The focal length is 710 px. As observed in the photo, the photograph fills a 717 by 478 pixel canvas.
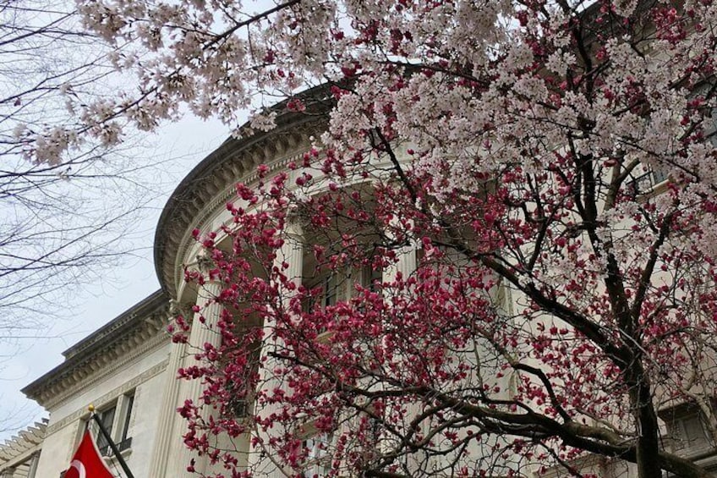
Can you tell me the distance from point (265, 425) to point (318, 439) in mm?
1077

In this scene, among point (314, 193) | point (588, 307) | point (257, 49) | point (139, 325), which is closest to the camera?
point (257, 49)

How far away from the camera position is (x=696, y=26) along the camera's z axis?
10.9m

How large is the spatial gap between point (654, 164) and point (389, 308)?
6254mm

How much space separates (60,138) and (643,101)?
21.1 ft

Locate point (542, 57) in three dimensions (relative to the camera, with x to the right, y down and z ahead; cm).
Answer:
(251, -247, 974)

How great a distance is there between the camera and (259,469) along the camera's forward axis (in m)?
17.3

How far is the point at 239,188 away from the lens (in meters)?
10.8

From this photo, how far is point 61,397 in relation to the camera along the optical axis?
34.1 m

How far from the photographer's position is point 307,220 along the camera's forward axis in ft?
33.9

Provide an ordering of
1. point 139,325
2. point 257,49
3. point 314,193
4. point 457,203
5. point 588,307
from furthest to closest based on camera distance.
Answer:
1. point 139,325
2. point 314,193
3. point 588,307
4. point 457,203
5. point 257,49

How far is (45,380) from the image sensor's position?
113 ft

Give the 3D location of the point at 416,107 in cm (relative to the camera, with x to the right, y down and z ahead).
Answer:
(57, -130, 708)

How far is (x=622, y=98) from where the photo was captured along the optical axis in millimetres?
9734

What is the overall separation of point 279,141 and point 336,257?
10335mm

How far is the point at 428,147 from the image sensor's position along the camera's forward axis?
7.90 metres

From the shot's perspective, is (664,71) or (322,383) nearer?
(664,71)

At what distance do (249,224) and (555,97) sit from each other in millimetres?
5016

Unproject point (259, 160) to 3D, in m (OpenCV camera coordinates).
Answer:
(-2.89, -2.29, 20.75)

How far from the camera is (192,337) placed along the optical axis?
21.2m

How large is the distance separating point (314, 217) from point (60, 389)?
94.4 feet

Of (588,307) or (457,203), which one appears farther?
(588,307)

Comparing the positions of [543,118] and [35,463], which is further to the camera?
[35,463]
